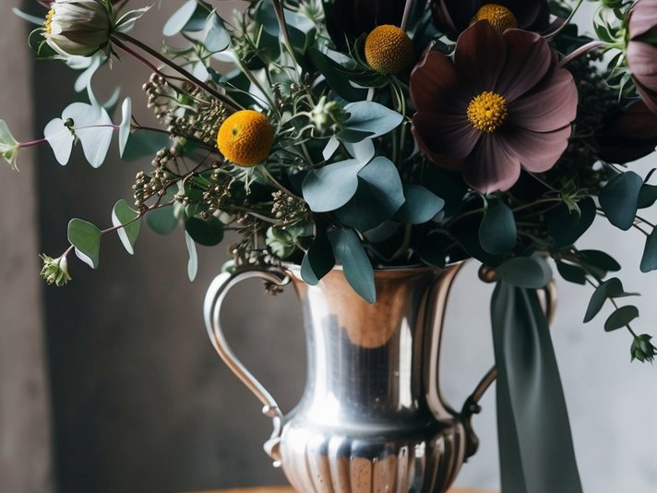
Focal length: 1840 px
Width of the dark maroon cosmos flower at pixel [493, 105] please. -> Around 8.4 cm
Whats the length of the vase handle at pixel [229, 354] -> Around 11.1 cm
